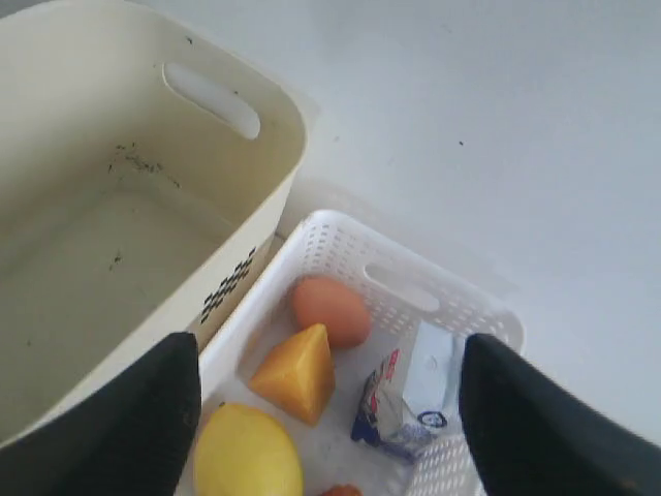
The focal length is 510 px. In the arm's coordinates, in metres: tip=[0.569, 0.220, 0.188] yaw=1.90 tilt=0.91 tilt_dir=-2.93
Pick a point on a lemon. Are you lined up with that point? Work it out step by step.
Lemon: pixel (246, 455)
Going straight down, the gripper lands at: (272, 462)
Gap right in the picture ≈ -0.013 m
Gap up in the picture ≈ 0.002 m
Picture right, in the arm's axes = (cos(yaw), sin(yaw)) = (cos(1.90), sin(1.90)) = (-0.323, 0.946)
Picture up, in the arm's axes = (-sin(yaw), cos(yaw)) = (-0.946, -0.323)
Move = gap right · picture right + gap up · picture up = -0.013 · (-0.323, 0.946) + 0.002 · (-0.946, -0.323) = (0.002, -0.013) m
Goal = tip + move = (0.569, 0.220) + (0.002, -0.013) = (0.571, 0.207) m
Length of the move = √(0.002² + (-0.013)²) = 0.013 m
Lined up (within 0.02 m)? 0.013 < 0.02, so yes
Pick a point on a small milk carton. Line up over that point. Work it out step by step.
Small milk carton: pixel (409, 403)
Going straight down, the gripper lands at: (272, 462)
Gap right in the picture ≈ 0.059 m
Gap up in the picture ≈ 0.022 m
Picture right, in the arm's axes = (cos(yaw), sin(yaw)) = (cos(1.90), sin(1.90)) = (-0.323, 0.946)
Picture up, in the arm's axes = (-sin(yaw), cos(yaw)) = (-0.946, -0.323)
Move = gap right · picture right + gap up · picture up = 0.059 · (-0.323, 0.946) + 0.022 · (-0.946, -0.323) = (-0.040, 0.049) m
Goal = tip + move = (0.569, 0.220) + (-0.040, 0.049) = (0.529, 0.269) m
Length of the move = √((-0.040)² + 0.049²) = 0.063 m
Lined up before the move (within 0.02 m)? 0.063 ≥ 0.02, so no
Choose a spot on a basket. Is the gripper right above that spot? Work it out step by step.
Basket: pixel (405, 289)
Going straight down, the gripper lands at: (272, 462)
Gap right in the picture ≈ 0.080 m
Gap up in the picture ≈ 0.105 m
Picture right, in the arm's axes = (cos(yaw), sin(yaw)) = (cos(1.90), sin(1.90)) = (-0.323, 0.946)
Picture up, in the arm's axes = (-sin(yaw), cos(yaw)) = (-0.946, -0.323)
Move = gap right · picture right + gap up · picture up = 0.080 · (-0.323, 0.946) + 0.105 · (-0.946, -0.323) = (-0.125, 0.042) m
Goal = tip + move = (0.569, 0.220) + (-0.125, 0.042) = (0.444, 0.262) m
Length of the move = √((-0.125)² + 0.042²) = 0.132 m
Lined up (within 0.02 m)? 0.132 ≥ 0.02, so no
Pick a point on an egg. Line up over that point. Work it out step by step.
Egg: pixel (322, 300)
Going straight down, the gripper lands at: (272, 462)
Gap right in the picture ≈ 0.028 m
Gap up in the picture ≈ 0.099 m
Picture right, in the arm's axes = (cos(yaw), sin(yaw)) = (cos(1.90), sin(1.90)) = (-0.323, 0.946)
Picture up, in the arm's axes = (-sin(yaw), cos(yaw)) = (-0.946, -0.323)
Move = gap right · picture right + gap up · picture up = 0.028 · (-0.323, 0.946) + 0.099 · (-0.946, -0.323) = (-0.103, -0.005) m
Goal = tip + move = (0.569, 0.220) + (-0.103, -0.005) = (0.466, 0.215) m
Length of the move = √((-0.103)² + (-0.005)²) = 0.103 m
Lined up before the move (within 0.02 m)? 0.103 ≥ 0.02, so no
